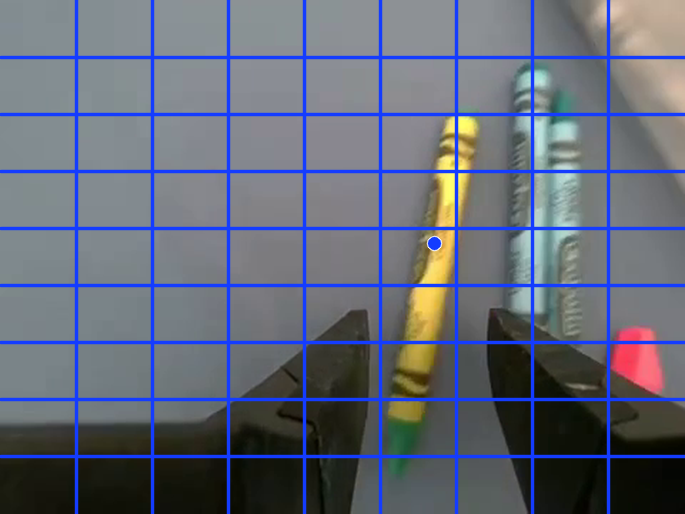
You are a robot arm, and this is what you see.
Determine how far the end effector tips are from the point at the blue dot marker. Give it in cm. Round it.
2 cm.
